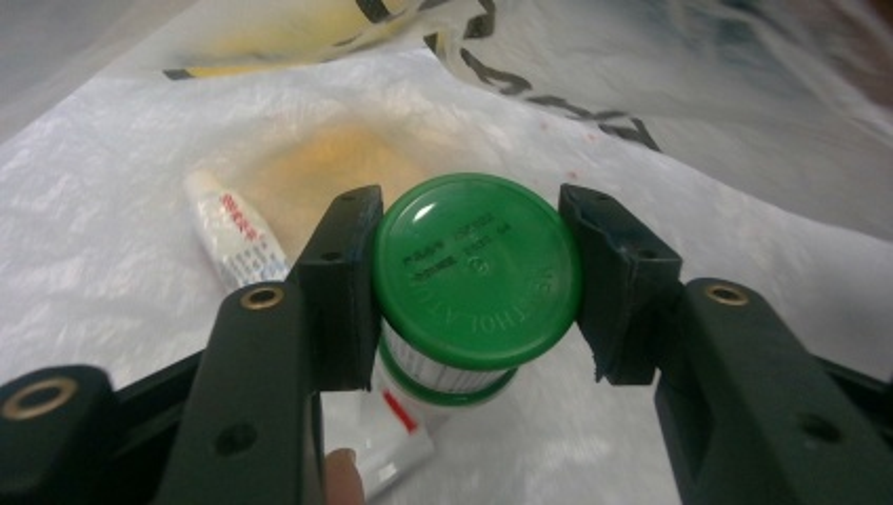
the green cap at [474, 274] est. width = 4 cm
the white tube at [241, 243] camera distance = 16 cm
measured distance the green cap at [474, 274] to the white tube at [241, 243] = 11 cm
